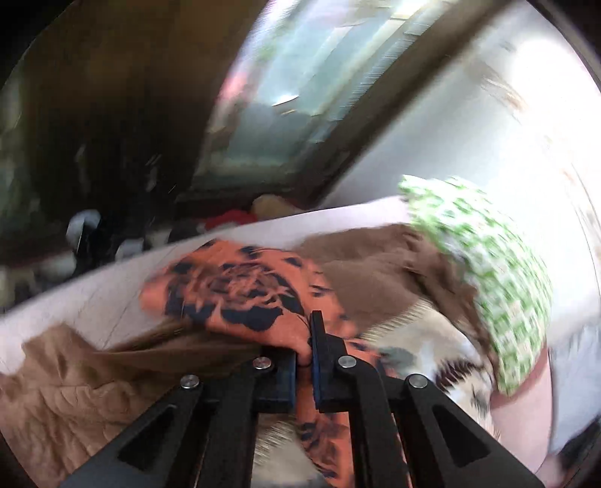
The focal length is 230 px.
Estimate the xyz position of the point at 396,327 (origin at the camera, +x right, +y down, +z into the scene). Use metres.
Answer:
(0.116, 0.083, 0.252)

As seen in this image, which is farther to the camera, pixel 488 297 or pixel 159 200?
pixel 159 200

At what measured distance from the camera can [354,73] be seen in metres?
0.435

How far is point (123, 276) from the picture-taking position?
0.147 metres

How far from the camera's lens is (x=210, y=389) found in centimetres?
6.3

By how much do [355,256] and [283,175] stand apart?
1.789ft

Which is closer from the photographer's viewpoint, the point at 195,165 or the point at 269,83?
the point at 269,83

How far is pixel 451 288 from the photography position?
1.019 feet

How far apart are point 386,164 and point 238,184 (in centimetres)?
57.8

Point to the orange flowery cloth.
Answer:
[240,297]

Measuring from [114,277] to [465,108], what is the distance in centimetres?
99.6

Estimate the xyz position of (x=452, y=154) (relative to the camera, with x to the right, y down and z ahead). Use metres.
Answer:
(0.542, -0.368, 0.626)

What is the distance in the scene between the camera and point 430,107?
0.612m

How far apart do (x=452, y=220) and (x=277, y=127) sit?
46.4 cm

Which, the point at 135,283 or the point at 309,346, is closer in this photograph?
the point at 309,346

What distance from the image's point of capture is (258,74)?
35.2 cm

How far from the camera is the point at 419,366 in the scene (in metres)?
0.269

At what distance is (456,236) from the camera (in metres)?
0.352
